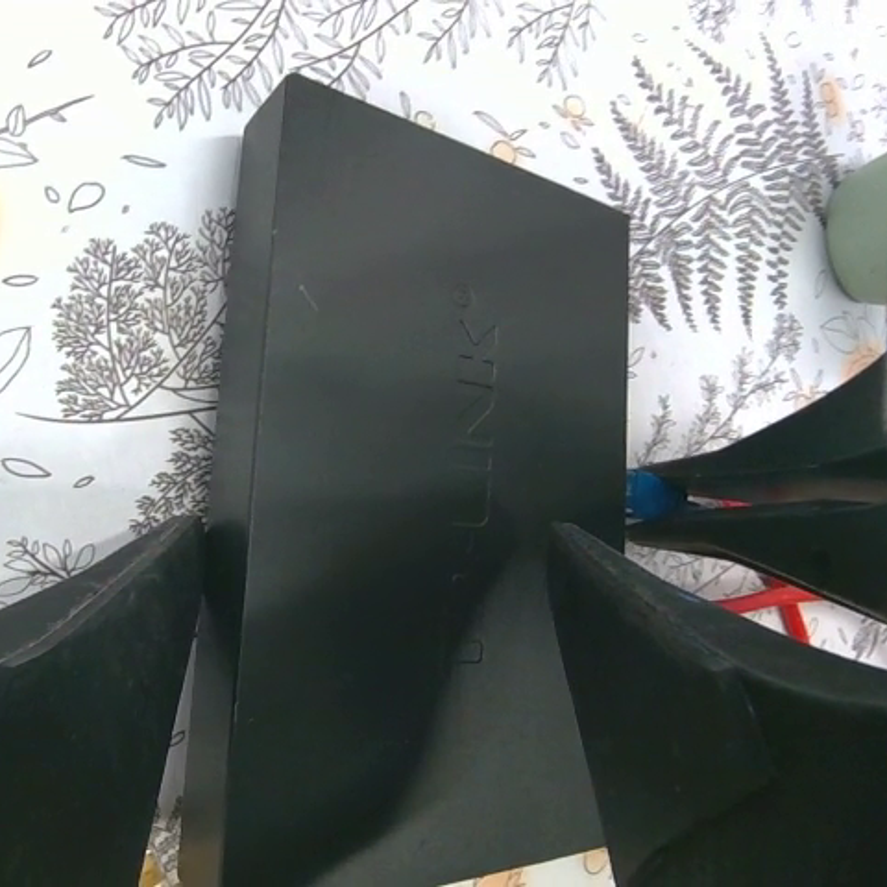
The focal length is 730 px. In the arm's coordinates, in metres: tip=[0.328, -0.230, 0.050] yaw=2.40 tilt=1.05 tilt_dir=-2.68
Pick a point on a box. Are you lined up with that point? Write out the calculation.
Box: pixel (416, 462)
Where the gripper would land if lowered straight down: (376, 537)
Gap right in the image ≈ 0.006 m
Gap up in the image ≈ 0.015 m
Image right, in the arm's axes = (cos(yaw), sin(yaw)) = (cos(2.40), sin(2.40)) = (-0.737, 0.675)
Image up, in the arm's axes = (-sin(yaw), cos(yaw)) = (-0.675, -0.737)
Move = gap right * image right + gap up * image up = 0.006 * (-0.737, 0.675) + 0.015 * (-0.675, -0.737) = (-0.015, -0.007) m
Goal = tip + move = (0.328, -0.230) + (-0.015, -0.007) = (0.313, -0.237) m
Distance to move = sqrt((-0.015)^2 + (-0.007)^2) = 0.017 m
Lined up (within 0.02 m)? 0.017 < 0.02, so yes
